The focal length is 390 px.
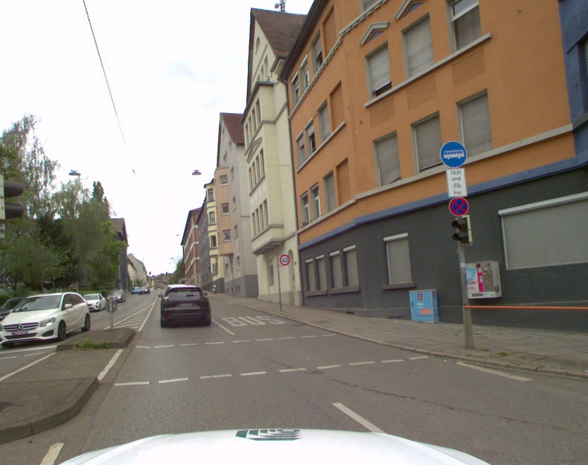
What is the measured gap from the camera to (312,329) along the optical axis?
13.3 m

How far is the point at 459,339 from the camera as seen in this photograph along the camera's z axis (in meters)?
9.55

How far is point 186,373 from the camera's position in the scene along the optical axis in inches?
269

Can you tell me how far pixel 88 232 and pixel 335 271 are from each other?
46.9 m

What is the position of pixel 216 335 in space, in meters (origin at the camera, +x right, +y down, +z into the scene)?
(-2.51, 3.26, 12.19)

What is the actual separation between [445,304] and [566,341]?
3974 millimetres

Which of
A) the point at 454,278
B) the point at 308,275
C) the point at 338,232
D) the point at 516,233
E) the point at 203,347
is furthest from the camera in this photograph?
the point at 308,275

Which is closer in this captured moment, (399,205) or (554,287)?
(554,287)

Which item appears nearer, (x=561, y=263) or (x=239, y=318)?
(x=561, y=263)

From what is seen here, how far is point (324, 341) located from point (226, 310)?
14010mm

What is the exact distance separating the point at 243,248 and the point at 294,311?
1853cm

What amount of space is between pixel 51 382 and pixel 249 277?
31.3 metres

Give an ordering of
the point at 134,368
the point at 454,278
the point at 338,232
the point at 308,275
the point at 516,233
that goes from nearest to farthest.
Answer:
the point at 134,368 → the point at 516,233 → the point at 454,278 → the point at 338,232 → the point at 308,275

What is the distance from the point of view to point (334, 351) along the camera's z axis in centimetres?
884

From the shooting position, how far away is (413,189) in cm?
1402

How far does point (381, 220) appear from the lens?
15.0 m

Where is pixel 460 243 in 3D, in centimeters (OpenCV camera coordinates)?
(508, 39, 1263)

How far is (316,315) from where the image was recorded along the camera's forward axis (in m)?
17.1

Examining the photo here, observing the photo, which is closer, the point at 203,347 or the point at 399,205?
the point at 203,347

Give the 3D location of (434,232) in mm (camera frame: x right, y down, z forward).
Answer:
(4515, 52, 13339)

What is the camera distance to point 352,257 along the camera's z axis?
17.0 meters

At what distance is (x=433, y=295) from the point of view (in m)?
12.9

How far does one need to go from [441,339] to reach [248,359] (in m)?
4.95
